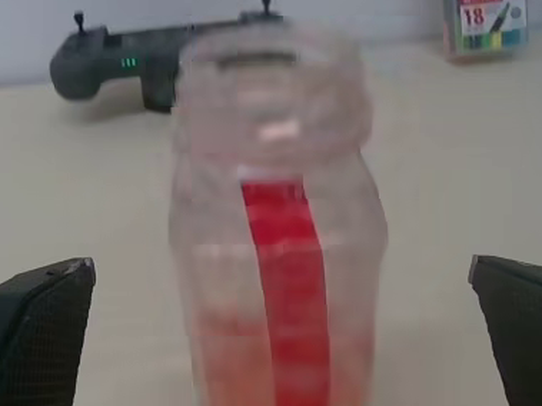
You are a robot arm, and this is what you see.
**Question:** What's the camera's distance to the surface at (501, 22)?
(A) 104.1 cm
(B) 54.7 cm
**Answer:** B

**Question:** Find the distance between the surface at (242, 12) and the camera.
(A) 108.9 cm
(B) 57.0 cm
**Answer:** B

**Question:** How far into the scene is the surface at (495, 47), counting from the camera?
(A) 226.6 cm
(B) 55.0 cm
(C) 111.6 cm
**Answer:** B

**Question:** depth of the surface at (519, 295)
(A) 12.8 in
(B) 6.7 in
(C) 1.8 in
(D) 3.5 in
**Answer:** D

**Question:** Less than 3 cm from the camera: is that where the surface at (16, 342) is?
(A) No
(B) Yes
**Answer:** A

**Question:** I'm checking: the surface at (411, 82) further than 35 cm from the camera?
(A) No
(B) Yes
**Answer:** B

